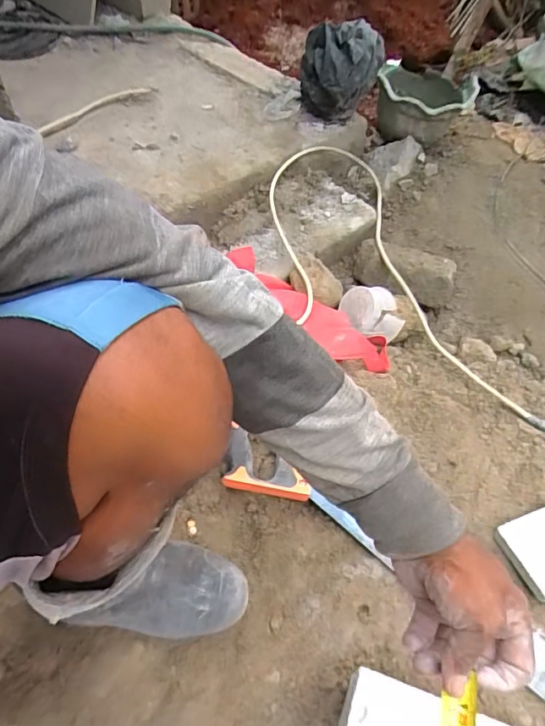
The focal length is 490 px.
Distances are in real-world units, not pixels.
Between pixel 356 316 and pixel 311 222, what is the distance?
0.924ft

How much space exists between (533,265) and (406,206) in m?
0.31

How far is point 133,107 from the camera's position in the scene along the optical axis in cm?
127.6

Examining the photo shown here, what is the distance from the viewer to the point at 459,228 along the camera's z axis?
3.663ft

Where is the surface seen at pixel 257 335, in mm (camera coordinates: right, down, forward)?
(-9, -17, 303)

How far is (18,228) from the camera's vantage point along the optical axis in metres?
0.21

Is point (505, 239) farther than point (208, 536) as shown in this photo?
Yes

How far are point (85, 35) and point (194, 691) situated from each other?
1.71 metres

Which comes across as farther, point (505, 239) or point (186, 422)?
point (505, 239)

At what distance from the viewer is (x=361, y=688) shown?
500 millimetres

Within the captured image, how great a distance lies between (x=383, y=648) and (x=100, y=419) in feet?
1.74

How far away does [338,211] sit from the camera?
1098 millimetres

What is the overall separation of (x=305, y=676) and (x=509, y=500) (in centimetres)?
38.4

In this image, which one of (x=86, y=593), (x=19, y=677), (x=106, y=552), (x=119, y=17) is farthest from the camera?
(x=119, y=17)

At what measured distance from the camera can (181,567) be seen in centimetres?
58.5

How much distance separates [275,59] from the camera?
63.21 inches

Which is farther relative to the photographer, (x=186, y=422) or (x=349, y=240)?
(x=349, y=240)

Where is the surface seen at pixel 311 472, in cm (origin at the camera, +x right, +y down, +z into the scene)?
(2.8, 7.8, 35.1)

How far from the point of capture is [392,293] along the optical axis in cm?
98.3

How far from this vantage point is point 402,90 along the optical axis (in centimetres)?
125.6

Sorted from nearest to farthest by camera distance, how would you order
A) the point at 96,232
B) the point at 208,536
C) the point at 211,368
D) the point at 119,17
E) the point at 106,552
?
the point at 96,232
the point at 211,368
the point at 106,552
the point at 208,536
the point at 119,17

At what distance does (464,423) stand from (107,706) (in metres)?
0.64

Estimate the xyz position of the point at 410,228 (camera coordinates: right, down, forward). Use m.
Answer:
(0.320, -0.312, 1.143)
